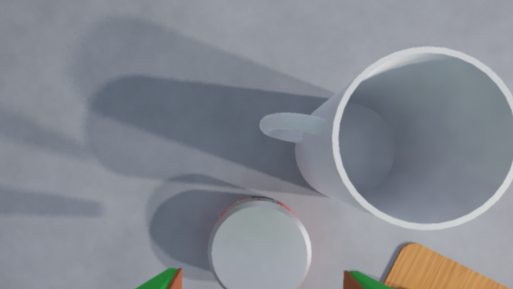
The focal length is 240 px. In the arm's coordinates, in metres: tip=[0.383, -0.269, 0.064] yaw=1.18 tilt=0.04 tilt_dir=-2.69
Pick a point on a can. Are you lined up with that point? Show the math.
Can: pixel (259, 250)
Where the gripper would land: (258, 239)
Error right in the picture ≈ 0.001 m
Error up in the picture ≈ -0.008 m
Picture right, in the arm's axes = (cos(yaw), sin(yaw)) = (cos(1.18), sin(1.18)) = (0.381, 0.925)
Picture up, in the arm's axes = (-sin(yaw), cos(yaw)) = (-0.925, 0.381)
Move = error right · picture right + error up · picture up = 0.001 · (0.381, 0.925) + (-0.008) · (-0.925, 0.381) = (0.008, -0.002) m
Goal = tip + move = (0.383, -0.269) + (0.008, -0.002) = (0.391, -0.271) m
Length of the move = √(0.008² + (-0.002)²) = 0.008 m
Lined up (within 0.02 m)? 0.008 < 0.02, so yes
